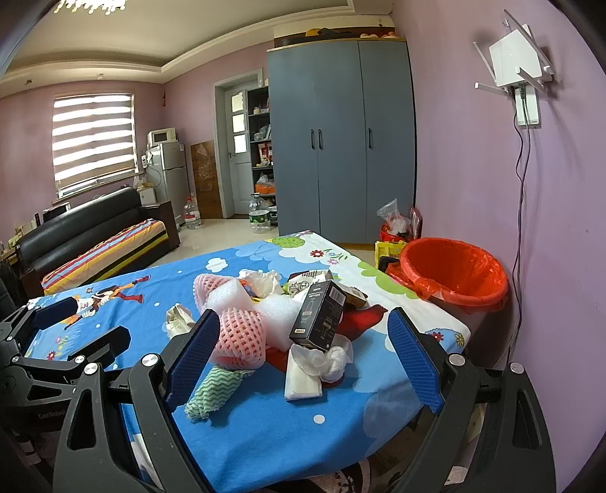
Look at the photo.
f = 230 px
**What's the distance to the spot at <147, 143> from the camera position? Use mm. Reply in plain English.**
Relative to the camera, the spot at <147, 143> sits at a depth of 2780 mm.

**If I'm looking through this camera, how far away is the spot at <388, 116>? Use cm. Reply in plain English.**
The spot at <388, 116> sits 152.1 cm from the camera.

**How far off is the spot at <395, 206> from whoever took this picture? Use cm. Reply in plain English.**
The estimated depth of the spot at <395, 206> from the camera is 166.0 cm.

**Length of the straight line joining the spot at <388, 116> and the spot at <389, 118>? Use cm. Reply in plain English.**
The spot at <389, 118> lies at a distance from the spot at <388, 116> of about 2.2 cm.

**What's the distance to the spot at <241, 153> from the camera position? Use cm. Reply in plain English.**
From where the picture was taken, the spot at <241, 153> is about 315.4 cm away.

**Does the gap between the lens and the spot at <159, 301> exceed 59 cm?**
no

